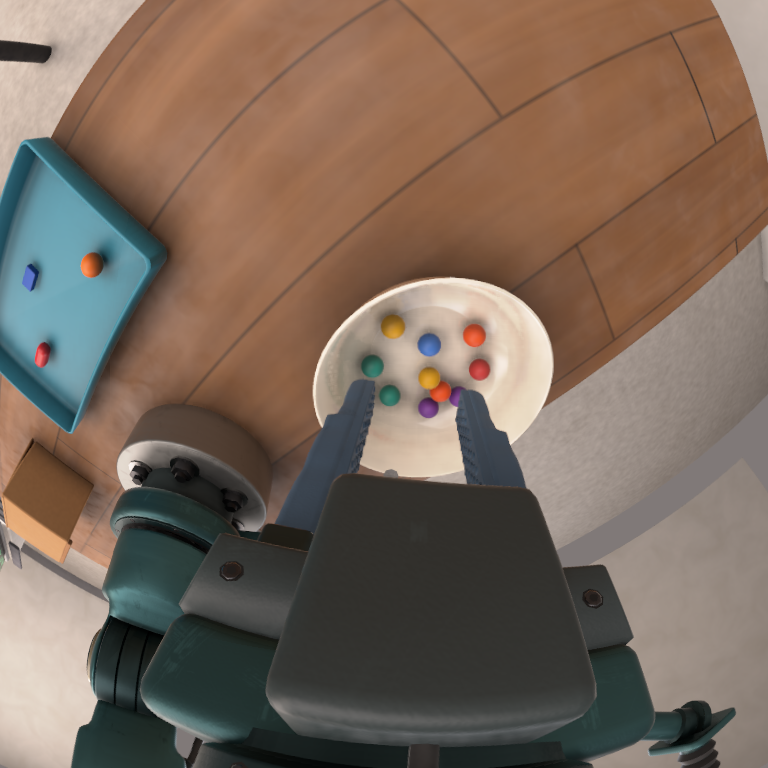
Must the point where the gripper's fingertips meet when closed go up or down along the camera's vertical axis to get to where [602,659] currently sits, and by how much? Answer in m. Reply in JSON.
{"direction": "down", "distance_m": 0.037}

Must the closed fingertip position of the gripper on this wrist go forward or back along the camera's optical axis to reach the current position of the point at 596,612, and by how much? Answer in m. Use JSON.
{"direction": "back", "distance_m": 0.122}

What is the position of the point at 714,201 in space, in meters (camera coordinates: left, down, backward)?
(-0.284, -0.157, -0.173)

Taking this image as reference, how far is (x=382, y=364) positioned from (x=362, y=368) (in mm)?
14

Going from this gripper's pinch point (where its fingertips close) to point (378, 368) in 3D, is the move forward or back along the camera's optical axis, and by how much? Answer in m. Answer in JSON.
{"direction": "forward", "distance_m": 0.061}

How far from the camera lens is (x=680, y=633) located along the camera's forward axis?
173.3cm

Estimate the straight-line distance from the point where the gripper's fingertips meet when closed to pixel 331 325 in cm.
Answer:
9.4

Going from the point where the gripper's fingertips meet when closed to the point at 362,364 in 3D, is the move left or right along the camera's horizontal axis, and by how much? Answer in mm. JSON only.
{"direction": "left", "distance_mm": 30}

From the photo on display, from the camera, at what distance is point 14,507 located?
0.215 meters

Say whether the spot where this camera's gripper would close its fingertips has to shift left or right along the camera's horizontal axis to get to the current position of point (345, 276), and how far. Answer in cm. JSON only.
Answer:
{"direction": "left", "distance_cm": 4.0}

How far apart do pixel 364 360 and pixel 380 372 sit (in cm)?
1.3

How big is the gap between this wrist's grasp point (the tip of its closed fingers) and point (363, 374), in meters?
0.083

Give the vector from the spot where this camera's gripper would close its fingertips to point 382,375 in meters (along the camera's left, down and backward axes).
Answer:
(0.017, -0.014, -0.082)

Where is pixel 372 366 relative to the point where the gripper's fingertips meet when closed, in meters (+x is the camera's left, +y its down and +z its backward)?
(0.023, -0.019, -0.059)

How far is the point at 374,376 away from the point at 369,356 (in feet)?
0.045

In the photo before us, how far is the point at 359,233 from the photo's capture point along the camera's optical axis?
195mm

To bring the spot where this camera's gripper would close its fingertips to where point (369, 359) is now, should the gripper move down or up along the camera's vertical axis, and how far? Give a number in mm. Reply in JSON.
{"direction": "up", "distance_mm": 24}

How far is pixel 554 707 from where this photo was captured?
0.061ft

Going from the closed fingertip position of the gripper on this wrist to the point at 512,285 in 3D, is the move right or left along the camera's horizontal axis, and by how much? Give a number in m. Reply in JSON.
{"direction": "right", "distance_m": 0.072}

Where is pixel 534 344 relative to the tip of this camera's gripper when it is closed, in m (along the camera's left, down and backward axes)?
(-0.078, -0.033, -0.036)
